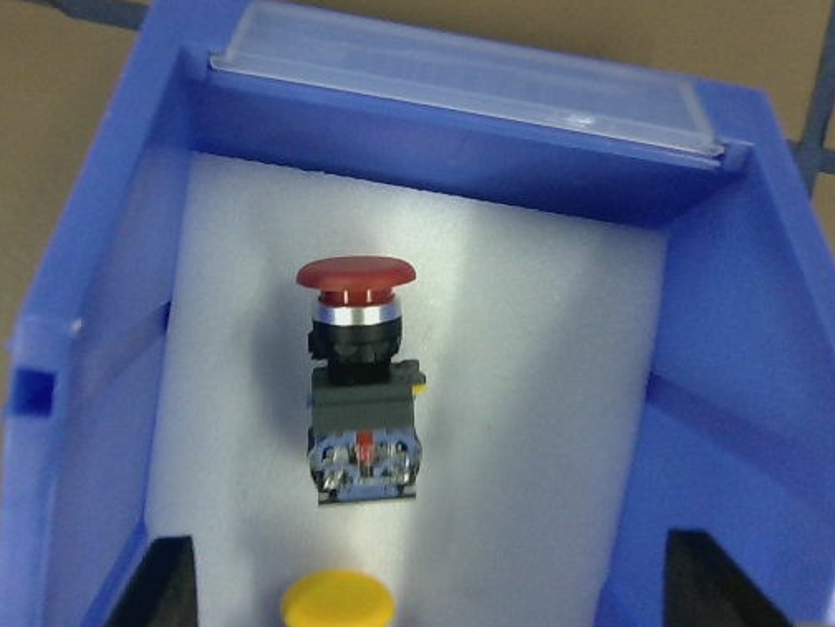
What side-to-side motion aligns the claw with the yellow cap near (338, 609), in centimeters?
left: 2.3 centimetres
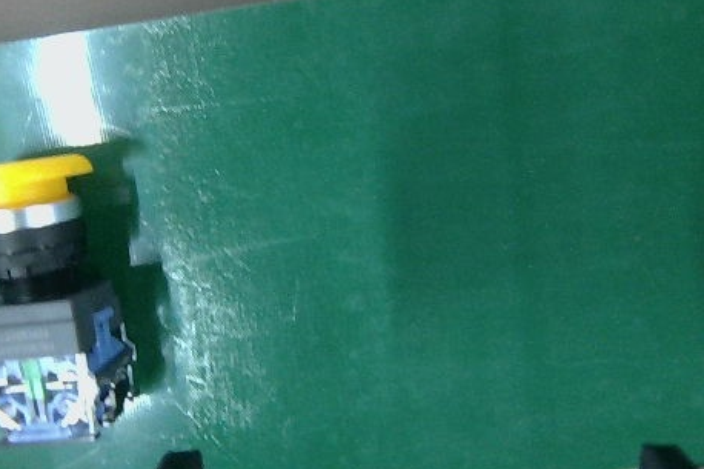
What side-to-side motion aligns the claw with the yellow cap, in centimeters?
left: 10.9 centimetres
